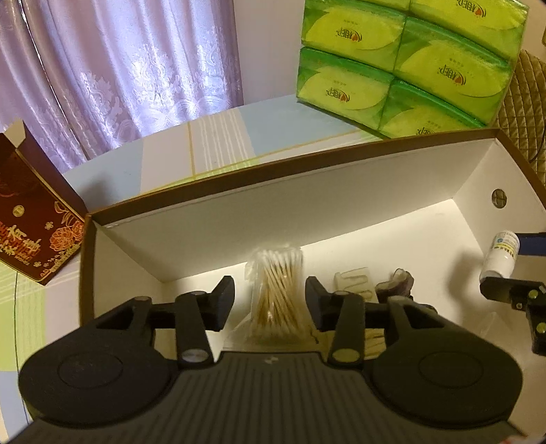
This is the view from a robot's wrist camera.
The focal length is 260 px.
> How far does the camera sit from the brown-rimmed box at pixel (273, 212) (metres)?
0.169 metres
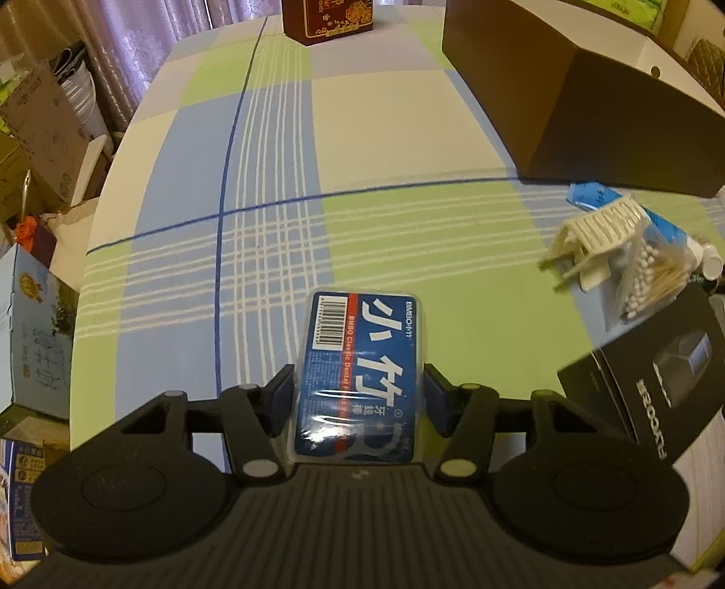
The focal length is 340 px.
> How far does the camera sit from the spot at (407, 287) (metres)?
0.193 metres
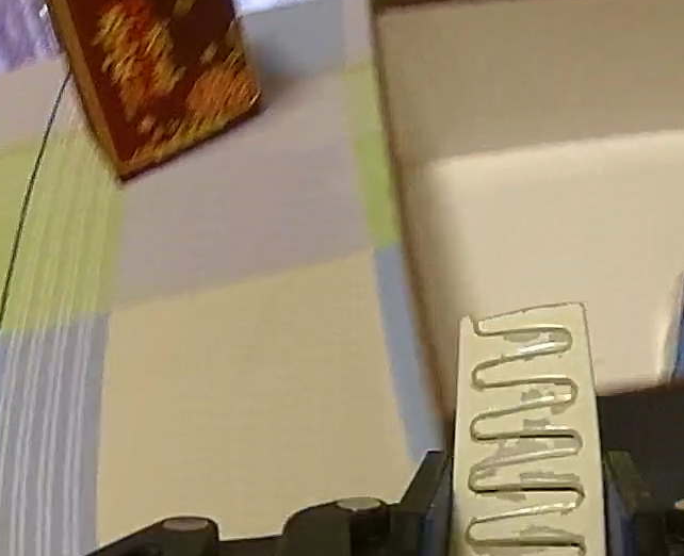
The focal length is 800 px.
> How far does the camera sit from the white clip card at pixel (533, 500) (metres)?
0.120 metres
